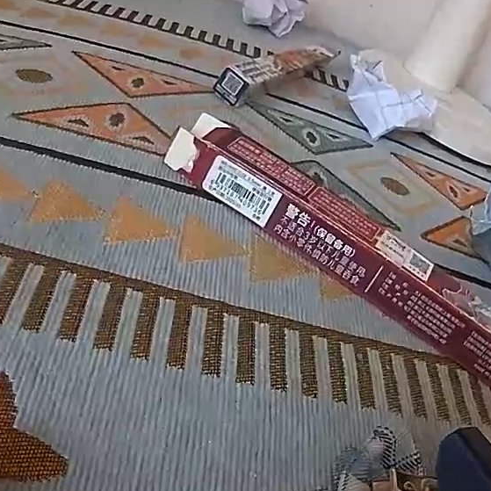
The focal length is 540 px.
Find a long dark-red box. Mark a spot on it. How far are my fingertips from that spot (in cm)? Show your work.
Where the fingertips would meet: at (207, 415), depth ≈ 13.1 cm
Long dark-red box: at (221, 162), depth ≈ 21.1 cm
Ahead = object depth − fingertip depth = 21.1 − 13.1 = 8.0 cm
Right of the fingertips ≈ 0.6 cm
Down from the fingertips ≈ -7.9 cm
Total distance = √(ahead² + right² + down²) = √(8.0² + 0.6² + (-7.9)²) = 11.3 cm
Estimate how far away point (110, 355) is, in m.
0.147
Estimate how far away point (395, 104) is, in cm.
31.3
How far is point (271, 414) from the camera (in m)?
0.150
